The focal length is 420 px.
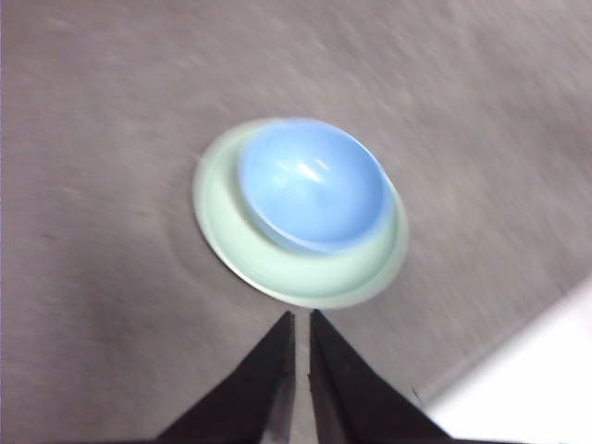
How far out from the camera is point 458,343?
1.272 feet

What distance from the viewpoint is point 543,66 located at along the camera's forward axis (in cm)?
67.8

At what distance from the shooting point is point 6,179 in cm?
36.1

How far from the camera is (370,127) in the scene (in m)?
0.505

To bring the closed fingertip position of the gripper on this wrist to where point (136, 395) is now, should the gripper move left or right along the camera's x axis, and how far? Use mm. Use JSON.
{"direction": "left", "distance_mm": 120}

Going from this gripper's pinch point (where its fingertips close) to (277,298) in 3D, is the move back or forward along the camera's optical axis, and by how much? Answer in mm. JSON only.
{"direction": "forward", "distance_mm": 241}

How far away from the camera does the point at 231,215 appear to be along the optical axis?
1.277ft

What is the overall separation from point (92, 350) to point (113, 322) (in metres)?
0.023

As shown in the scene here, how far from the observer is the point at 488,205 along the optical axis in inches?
19.20

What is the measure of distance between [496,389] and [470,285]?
99 mm

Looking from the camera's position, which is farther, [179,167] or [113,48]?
[113,48]

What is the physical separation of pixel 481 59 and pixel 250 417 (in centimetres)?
69.4

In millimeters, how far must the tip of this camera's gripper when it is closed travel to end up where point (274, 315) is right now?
244

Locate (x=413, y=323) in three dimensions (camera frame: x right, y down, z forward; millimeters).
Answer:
(101, 93, 387)

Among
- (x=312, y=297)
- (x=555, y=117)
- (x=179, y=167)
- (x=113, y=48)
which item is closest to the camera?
(x=312, y=297)

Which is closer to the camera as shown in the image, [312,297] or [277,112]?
[312,297]

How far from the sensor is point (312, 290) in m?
0.375

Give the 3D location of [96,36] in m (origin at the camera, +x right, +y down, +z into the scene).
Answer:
(-0.230, -0.208, 0.471)

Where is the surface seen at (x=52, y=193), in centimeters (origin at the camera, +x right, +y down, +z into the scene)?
(-21.6, -2.5, 36.5)

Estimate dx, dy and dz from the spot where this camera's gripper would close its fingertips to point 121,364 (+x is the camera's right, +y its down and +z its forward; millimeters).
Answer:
(-134, 75, 187)

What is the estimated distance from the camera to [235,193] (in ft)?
1.321

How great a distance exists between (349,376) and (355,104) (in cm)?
47.2

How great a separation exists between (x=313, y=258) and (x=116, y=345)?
17.5cm

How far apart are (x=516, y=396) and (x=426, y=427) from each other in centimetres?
37.3

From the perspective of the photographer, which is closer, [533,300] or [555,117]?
[533,300]

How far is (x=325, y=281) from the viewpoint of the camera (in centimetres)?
38.1

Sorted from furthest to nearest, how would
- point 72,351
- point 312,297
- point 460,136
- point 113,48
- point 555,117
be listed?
point 555,117
point 460,136
point 113,48
point 312,297
point 72,351
